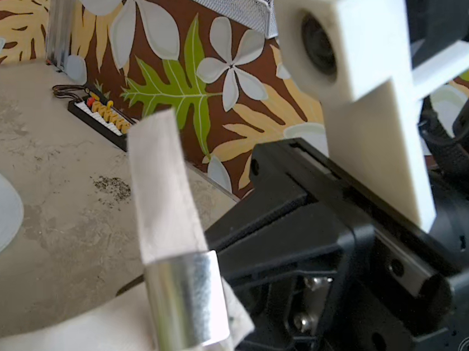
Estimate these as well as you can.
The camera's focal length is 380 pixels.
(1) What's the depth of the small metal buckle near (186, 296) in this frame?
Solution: 9.3cm
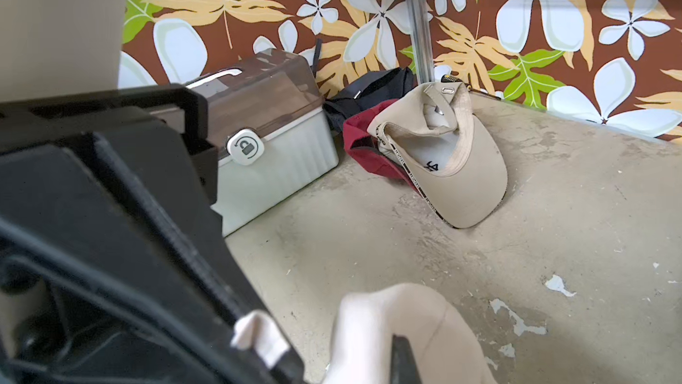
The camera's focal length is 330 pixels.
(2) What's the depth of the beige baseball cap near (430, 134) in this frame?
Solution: 50.6cm
